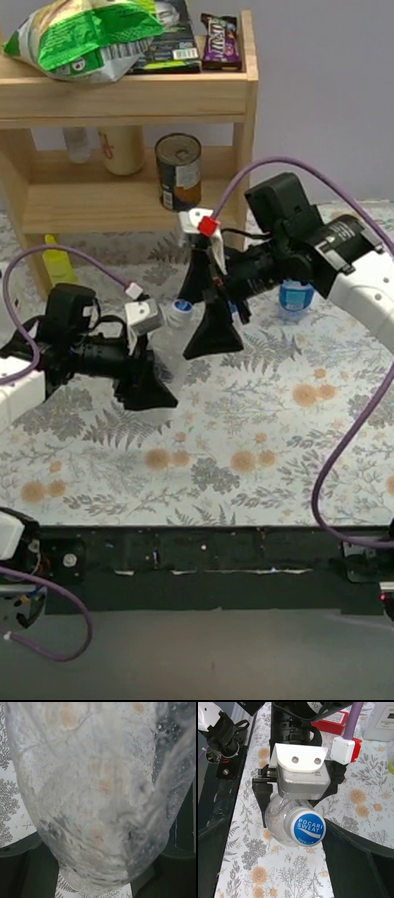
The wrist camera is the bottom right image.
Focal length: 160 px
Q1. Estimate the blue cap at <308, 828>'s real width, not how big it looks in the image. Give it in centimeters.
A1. Around 3.5 centimeters, I'd say.

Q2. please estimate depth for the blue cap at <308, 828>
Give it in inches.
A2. Somewhere near 4.9 inches.

